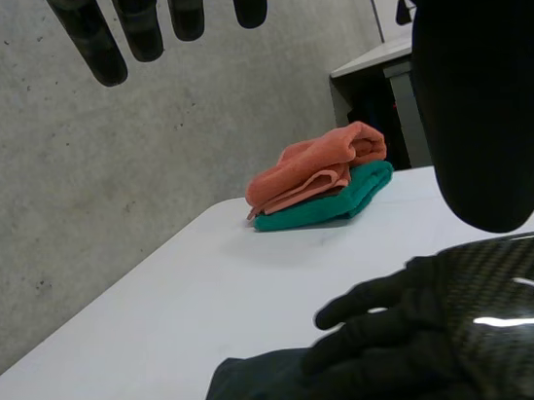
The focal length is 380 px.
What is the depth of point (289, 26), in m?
1.441
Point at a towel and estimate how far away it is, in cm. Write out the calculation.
Location: (370, 177)
Edge pixels: (277, 230), (391, 173)
Size in pixels = √((391 − 277)² + (230 − 173)²) = 127 px
Real size ≈ 22.2 cm
Distance = focal length × real size ÷ size in pixels = 380 × 22.2 ÷ 127 = 66.4 cm
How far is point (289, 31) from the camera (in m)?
1.434
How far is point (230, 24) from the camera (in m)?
1.128
